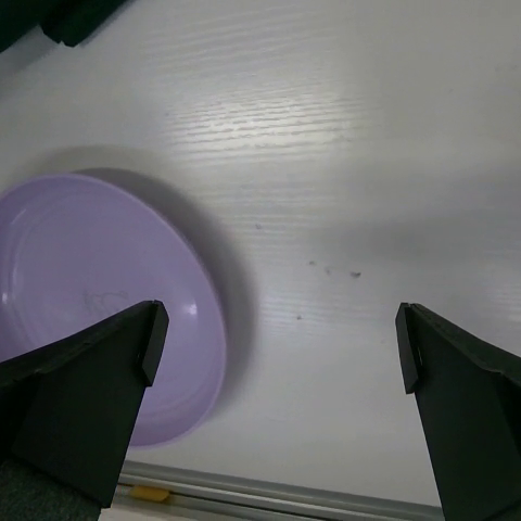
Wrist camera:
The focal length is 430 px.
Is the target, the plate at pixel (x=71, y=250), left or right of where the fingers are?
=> left
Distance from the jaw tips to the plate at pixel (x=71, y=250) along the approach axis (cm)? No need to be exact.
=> 11
